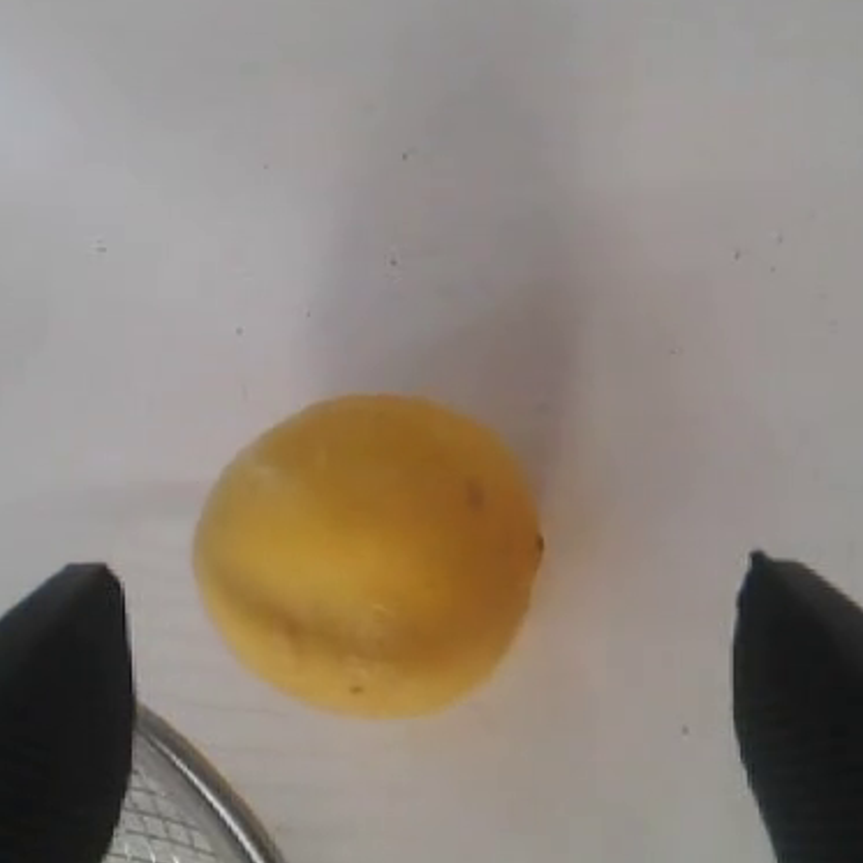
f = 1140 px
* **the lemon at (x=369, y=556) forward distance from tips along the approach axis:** 53 mm
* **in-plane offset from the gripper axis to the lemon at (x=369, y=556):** left by 9 mm / down by 22 mm
